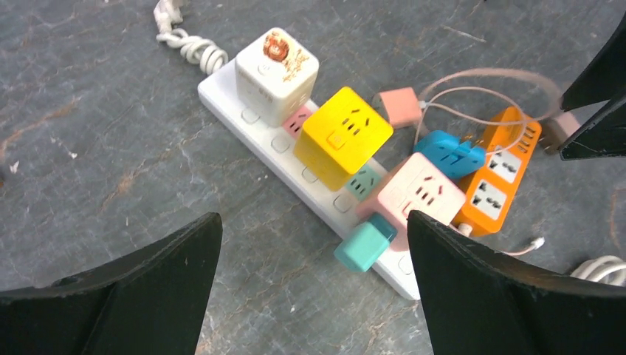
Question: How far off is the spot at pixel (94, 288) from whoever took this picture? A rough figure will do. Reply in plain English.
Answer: The distance from the camera to the spot at pixel (94, 288) is 7 centimeters.

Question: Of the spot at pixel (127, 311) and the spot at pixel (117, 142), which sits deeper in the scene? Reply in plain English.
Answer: Of the spot at pixel (127, 311) and the spot at pixel (117, 142), the more distant from the viewpoint is the spot at pixel (117, 142).

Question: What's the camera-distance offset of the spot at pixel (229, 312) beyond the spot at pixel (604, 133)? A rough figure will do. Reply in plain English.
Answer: With the spot at pixel (604, 133) set to zero depth, the spot at pixel (229, 312) sits at 5 centimeters.

